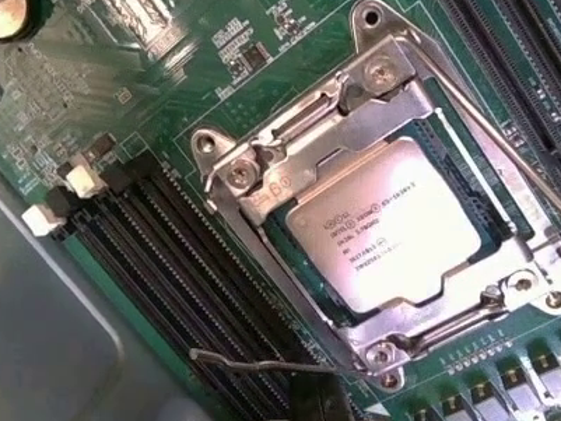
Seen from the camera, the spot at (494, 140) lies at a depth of 14.0 centimetres.
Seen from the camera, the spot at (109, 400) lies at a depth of 16.3 centimetres.
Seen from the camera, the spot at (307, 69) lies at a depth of 14.8 centimetres.
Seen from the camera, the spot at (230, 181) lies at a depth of 15.4 centimetres.
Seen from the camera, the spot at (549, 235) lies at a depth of 14.9 centimetres.
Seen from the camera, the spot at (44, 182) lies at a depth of 17.3 centimetres.
